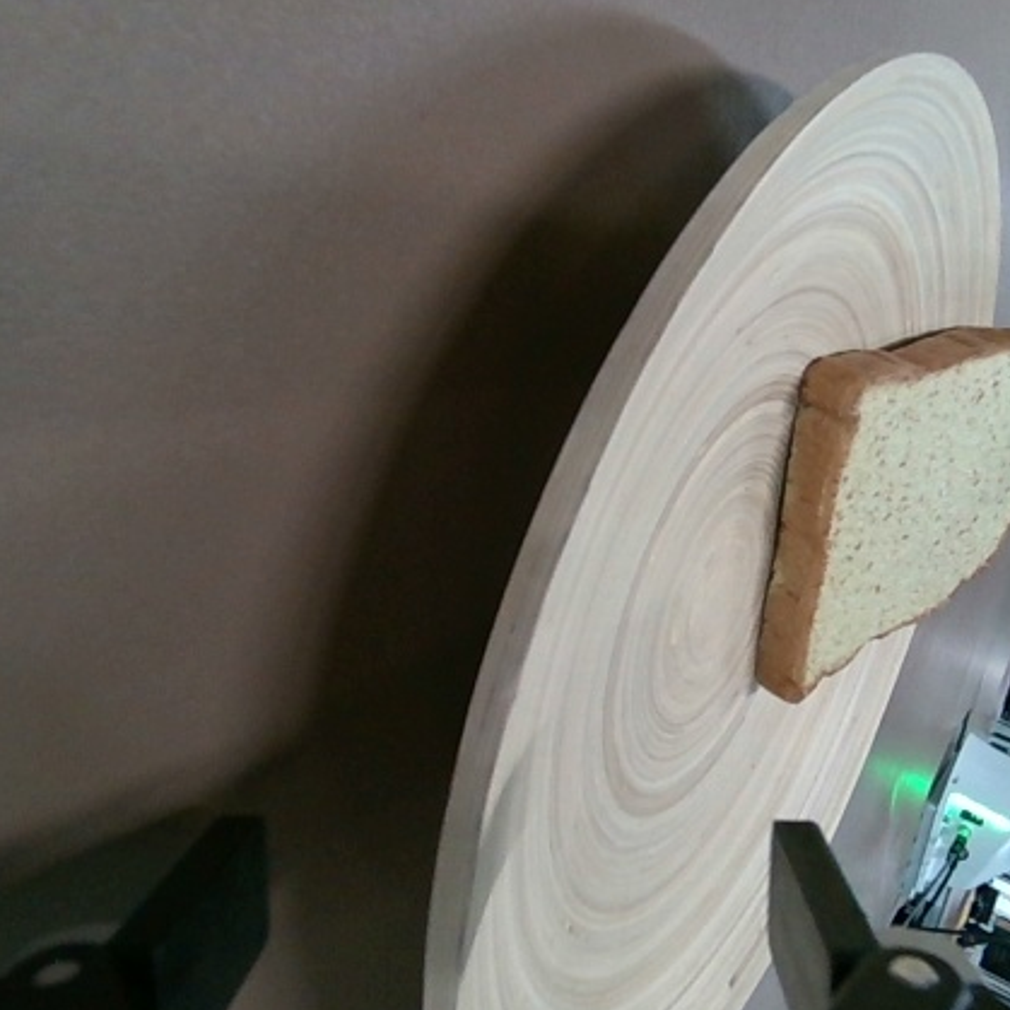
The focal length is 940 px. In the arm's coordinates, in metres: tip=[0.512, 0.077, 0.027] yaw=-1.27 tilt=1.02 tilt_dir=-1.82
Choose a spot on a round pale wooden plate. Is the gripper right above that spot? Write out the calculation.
Round pale wooden plate: pixel (627, 772)
Going straight down, the gripper lands at: (395, 770)
Error right in the image ≈ 0.065 m
Error up in the image ≈ -0.053 m
Image right, in the arm's axes = (cos(yaw), sin(yaw)) = (cos(-1.27), sin(-1.27)) = (0.296, -0.955)
Image up, in the arm's axes = (-sin(yaw), cos(yaw)) = (0.955, 0.296)
Move = error right * image right + error up * image up = 0.065 * (0.296, -0.955) + (-0.053) * (0.955, 0.296) = (-0.031, -0.078) m
Target = tip + move = (0.512, 0.077) + (-0.031, -0.078) = (0.481, -0.001) m
Length of the move = sqrt((-0.031)^2 + (-0.078)^2) = 0.084 m
Lined up (within 0.02 m)? 0.084 >= 0.02, so no
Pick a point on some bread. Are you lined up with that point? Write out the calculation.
Bread: pixel (922, 435)
Going straight down, the gripper lands at: (395, 770)
Error right in the image ≈ 0.193 m
Error up in the image ≈ -0.001 m
Image right, in the arm's axes = (cos(yaw), sin(yaw)) = (cos(-1.27), sin(-1.27)) = (0.296, -0.955)
Image up, in the arm's axes = (-sin(yaw), cos(yaw)) = (0.955, 0.296)
Move = error right * image right + error up * image up = 0.193 * (0.296, -0.955) + (-0.001) * (0.955, 0.296) = (0.056, -0.185) m
Target = tip + move = (0.512, 0.077) + (0.056, -0.185) = (0.568, -0.108) m
Length of the move = sqrt(0.056^2 + (-0.185)^2) = 0.193 m
Lined up (within 0.02 m)? 0.193 >= 0.02, so no
